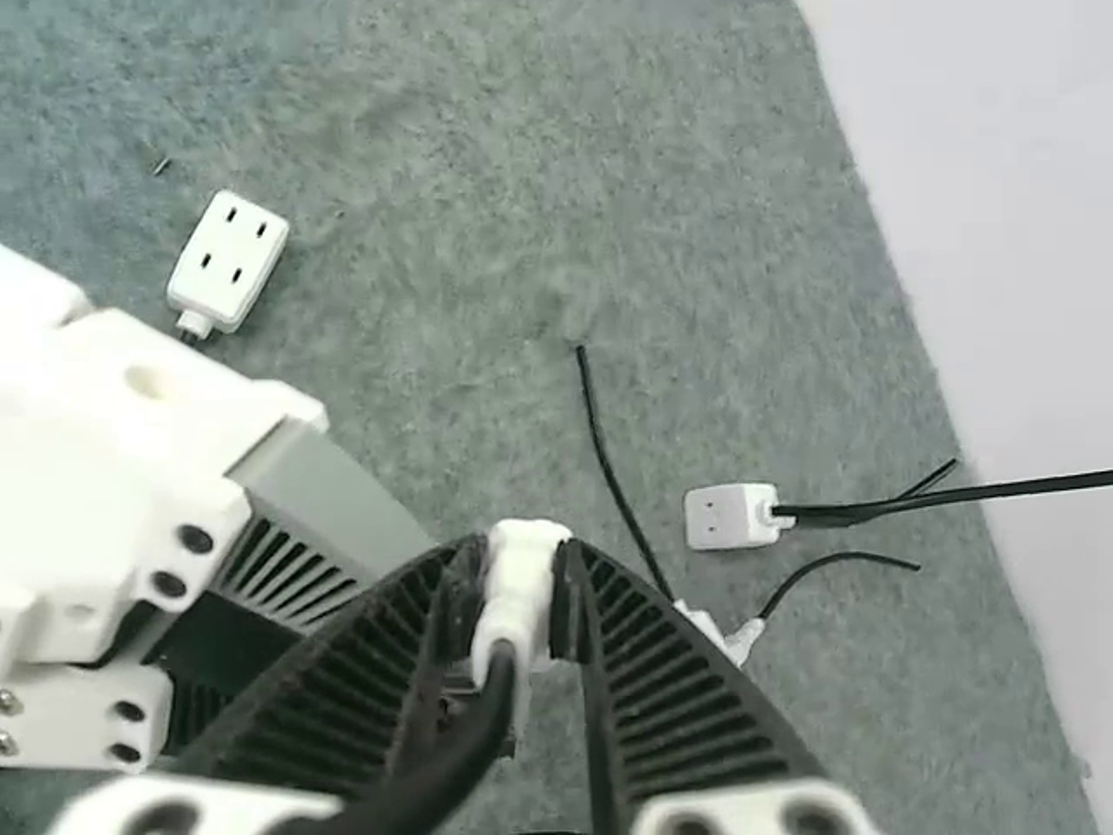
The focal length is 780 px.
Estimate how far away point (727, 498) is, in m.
0.374
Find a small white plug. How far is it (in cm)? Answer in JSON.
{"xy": [524, 601], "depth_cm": 11.9}
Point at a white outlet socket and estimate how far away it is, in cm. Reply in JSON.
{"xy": [230, 263], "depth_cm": 30.5}
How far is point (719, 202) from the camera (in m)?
0.453
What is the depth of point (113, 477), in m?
0.111
